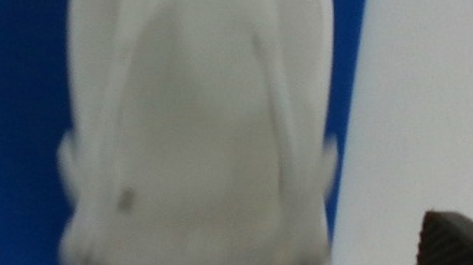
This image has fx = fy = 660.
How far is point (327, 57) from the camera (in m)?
0.132
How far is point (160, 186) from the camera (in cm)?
13.9
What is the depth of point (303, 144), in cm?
13.7
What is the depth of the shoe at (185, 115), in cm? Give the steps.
Physical size ≈ 5.2 cm
Opposite edges: (73, 115), (325, 115)
Apparent size = 325 - 73 = 252 px
Distance from the camera = focal length × physical size / apparent size = 660 × 5.2 / 252 = 13.6 cm
